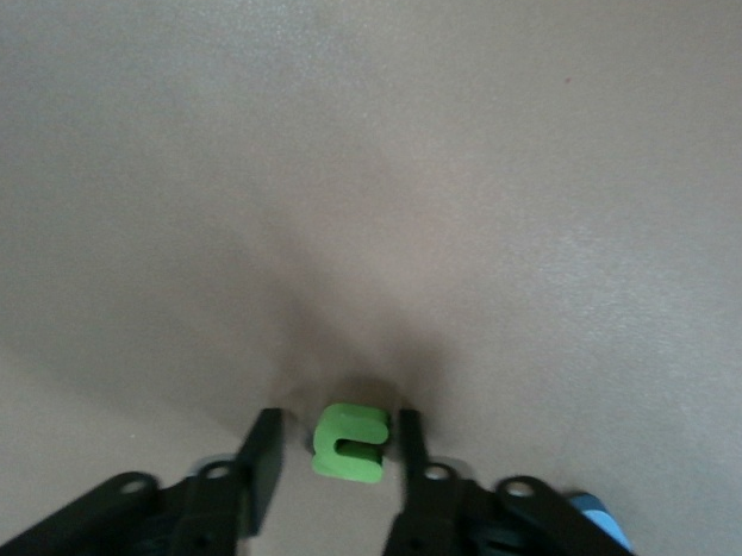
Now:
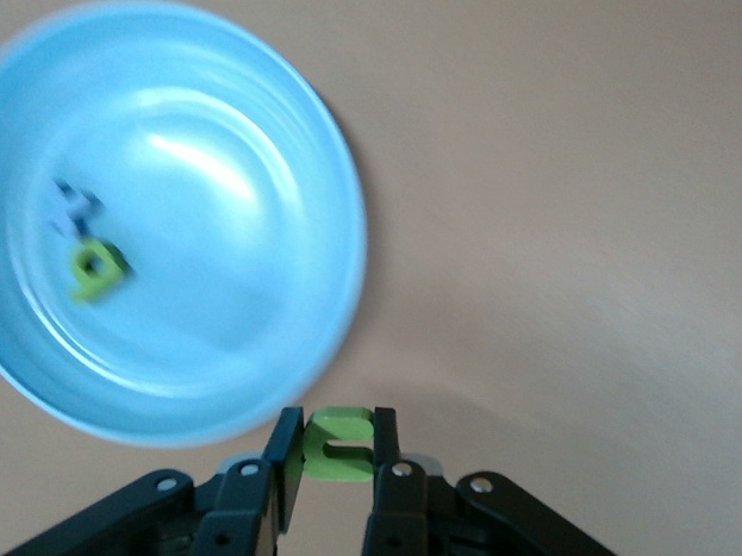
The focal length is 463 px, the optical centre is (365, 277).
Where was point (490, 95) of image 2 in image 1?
out of view
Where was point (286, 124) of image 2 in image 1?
out of view
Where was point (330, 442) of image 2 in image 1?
moved
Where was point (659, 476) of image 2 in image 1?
out of view
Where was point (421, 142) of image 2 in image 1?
out of view
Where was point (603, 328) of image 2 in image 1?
out of view
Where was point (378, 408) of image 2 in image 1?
on the gripper
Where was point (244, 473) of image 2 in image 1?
on the gripper
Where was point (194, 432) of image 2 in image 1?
out of view
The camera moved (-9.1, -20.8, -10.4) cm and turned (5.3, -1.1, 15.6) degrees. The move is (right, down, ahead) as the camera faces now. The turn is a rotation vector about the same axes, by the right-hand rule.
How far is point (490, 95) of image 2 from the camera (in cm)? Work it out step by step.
Same point in image 1: out of view, so can't triangulate
Depth by eye ≈ 21.6 cm
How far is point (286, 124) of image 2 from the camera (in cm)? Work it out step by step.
Same point in image 1: out of view, so can't triangulate
Depth by eye ≈ 21.0 cm
